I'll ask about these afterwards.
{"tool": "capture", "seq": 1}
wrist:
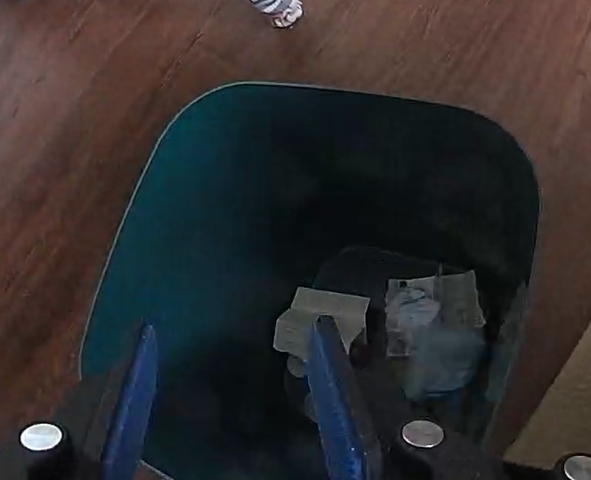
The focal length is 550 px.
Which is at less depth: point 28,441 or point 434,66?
point 28,441
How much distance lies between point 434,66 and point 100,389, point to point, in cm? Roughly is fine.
58
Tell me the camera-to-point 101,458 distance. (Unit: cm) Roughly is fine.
8
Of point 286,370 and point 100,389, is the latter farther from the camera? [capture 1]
Nope.
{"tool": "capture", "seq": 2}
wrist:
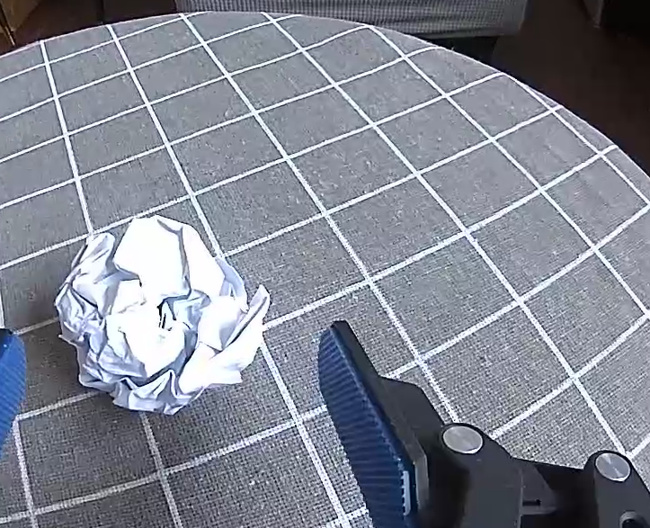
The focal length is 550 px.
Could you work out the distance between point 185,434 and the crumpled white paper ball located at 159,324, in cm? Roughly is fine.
4
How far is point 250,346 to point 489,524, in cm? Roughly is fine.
9
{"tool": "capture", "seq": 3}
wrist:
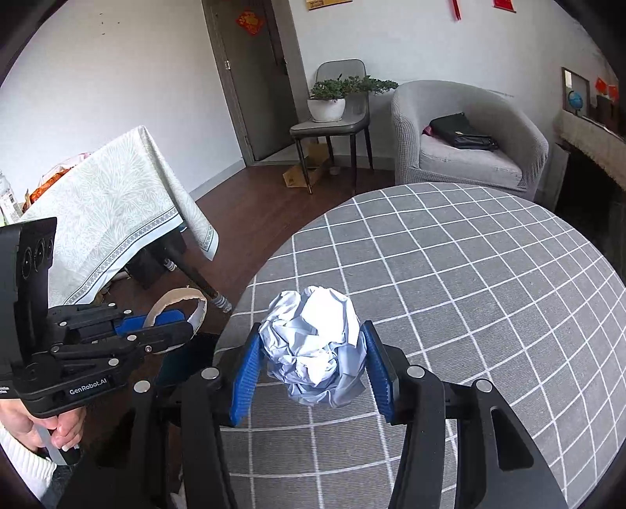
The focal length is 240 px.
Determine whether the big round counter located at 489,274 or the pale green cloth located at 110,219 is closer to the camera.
big round counter
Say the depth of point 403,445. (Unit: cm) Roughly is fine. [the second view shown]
8
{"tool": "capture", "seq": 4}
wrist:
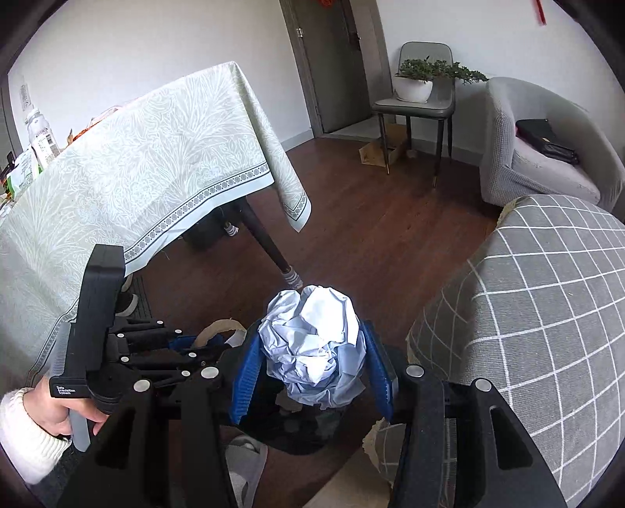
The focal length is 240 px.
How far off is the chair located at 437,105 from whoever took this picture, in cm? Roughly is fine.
90
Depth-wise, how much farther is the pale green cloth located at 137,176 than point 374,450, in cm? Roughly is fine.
15
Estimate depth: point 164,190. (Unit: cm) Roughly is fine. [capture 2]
21
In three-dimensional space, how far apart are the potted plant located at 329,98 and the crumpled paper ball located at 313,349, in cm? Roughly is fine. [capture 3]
132
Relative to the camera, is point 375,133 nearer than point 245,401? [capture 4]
Nope.
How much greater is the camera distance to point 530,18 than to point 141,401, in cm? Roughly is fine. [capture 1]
47
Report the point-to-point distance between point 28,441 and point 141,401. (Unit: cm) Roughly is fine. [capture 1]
3
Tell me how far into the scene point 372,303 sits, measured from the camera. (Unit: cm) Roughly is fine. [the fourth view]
75
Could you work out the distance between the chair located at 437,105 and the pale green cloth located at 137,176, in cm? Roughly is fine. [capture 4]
129
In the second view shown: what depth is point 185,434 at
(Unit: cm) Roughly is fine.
15
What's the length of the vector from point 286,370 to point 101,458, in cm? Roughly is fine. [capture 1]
46
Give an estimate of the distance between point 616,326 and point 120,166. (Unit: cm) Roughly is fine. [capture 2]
20
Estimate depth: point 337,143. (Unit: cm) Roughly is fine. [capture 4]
186
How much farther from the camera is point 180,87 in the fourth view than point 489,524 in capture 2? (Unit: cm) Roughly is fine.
22
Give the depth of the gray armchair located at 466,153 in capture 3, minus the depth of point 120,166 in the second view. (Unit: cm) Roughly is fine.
57
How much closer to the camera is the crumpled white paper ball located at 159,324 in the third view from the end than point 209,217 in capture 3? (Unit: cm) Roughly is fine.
141
